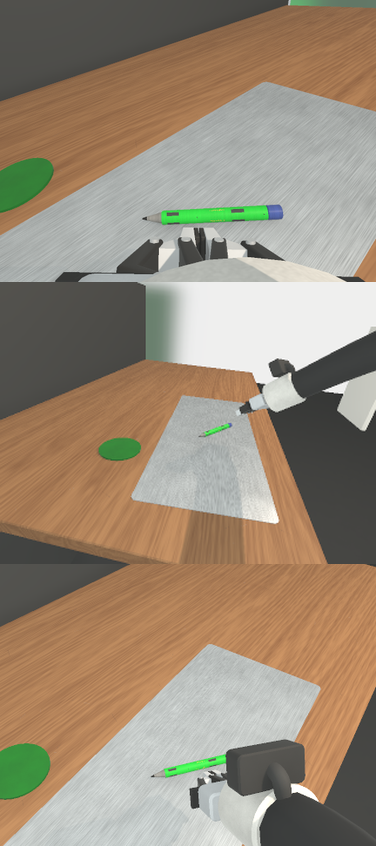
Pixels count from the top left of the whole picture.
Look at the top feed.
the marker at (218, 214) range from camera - 23.6 cm.
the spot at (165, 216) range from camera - 24.0 cm.
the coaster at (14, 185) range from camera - 32.0 cm.
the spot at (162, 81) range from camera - 56.2 cm.
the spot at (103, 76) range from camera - 64.5 cm.
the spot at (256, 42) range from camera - 71.9 cm.
